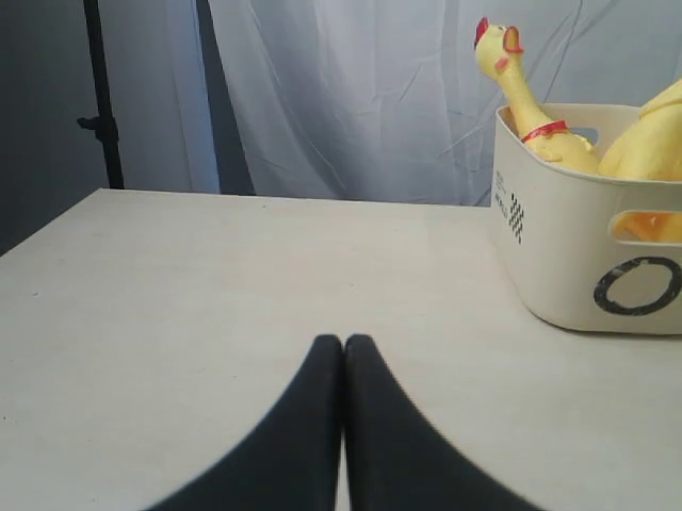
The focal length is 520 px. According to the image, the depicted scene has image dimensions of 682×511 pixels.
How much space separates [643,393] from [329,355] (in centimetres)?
37.1

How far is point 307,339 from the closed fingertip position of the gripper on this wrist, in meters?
0.328

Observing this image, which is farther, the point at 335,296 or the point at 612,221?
the point at 335,296

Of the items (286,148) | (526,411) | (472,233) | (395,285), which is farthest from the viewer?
(286,148)

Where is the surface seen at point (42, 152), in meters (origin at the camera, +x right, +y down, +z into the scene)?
(-0.592, -0.156, 1.052)

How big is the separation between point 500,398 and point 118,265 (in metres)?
0.395

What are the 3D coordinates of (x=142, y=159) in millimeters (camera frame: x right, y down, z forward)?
(-434, -158, 1158)

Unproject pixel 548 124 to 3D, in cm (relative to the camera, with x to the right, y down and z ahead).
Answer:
(21.4, -11.0, 54.4)

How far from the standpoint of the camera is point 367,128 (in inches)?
33.09

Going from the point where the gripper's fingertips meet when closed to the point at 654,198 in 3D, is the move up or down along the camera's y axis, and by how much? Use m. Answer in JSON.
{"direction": "up", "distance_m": 0.055}

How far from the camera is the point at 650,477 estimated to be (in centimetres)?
32.1

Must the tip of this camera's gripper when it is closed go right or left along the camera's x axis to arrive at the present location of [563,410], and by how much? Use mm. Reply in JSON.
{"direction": "right", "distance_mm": 155}

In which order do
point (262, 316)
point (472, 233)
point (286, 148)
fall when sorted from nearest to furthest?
1. point (262, 316)
2. point (472, 233)
3. point (286, 148)

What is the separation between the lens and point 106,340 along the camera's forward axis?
1.445 ft

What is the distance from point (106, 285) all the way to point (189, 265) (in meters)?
0.081

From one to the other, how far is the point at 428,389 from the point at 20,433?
11.05 inches

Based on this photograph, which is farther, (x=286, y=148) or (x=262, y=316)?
(x=286, y=148)

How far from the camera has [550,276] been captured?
0.436m

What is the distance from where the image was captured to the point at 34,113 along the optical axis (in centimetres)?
101.2

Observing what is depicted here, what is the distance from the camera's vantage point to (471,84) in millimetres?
760

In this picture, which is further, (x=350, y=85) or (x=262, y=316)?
(x=350, y=85)

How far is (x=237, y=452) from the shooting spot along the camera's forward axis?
0.233 ft

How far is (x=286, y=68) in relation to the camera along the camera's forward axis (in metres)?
0.858

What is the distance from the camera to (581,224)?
1.309 ft

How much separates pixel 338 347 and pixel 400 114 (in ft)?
2.422

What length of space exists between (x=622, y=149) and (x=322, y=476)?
45.9 centimetres

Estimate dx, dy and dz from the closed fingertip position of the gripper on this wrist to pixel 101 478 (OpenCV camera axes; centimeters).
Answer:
(-14.6, 11.8, 20.2)
